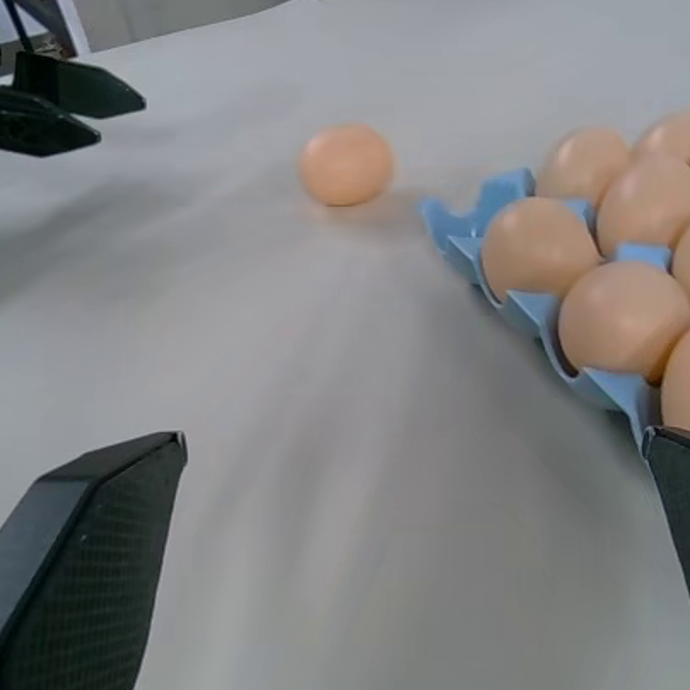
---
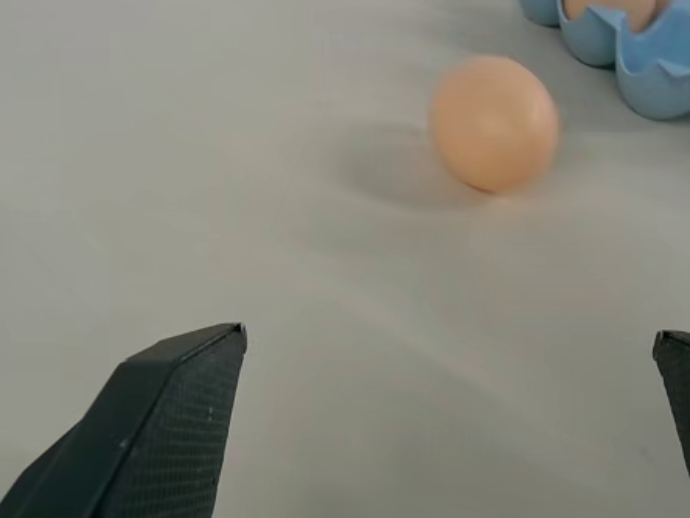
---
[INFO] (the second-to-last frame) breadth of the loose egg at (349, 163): 5 centimeters
